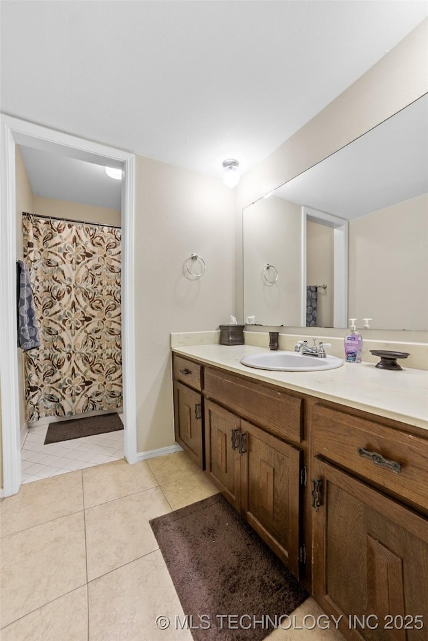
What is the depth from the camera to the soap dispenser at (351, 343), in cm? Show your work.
Opposite edges: (353, 318), (353, 363)
True size across the view ≈ 21.9 cm
Size in pixels = 363 - 318 = 45 px
Focal length ≈ 260 px
Distance from the camera = focal length · true size / size in pixels = 260 · 21.9 / 45 = 126.5 cm
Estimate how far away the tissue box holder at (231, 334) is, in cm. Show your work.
Opposite edges: (219, 335), (244, 335)
True size across the view ≈ 20.0 cm
Size in pixels = 244 - 219 = 25 px
Distance from the camera = focal length · true size / size in pixels = 260 · 20.0 / 25 = 208.0 cm
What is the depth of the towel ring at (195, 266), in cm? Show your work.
Opposite edges: (194, 253), (194, 279)
True size across the view ≈ 21.4 cm
Size in pixels = 279 - 253 = 26 px
Distance from the camera = focal length · true size / size in pixels = 260 · 21.4 / 26 = 214.0 cm
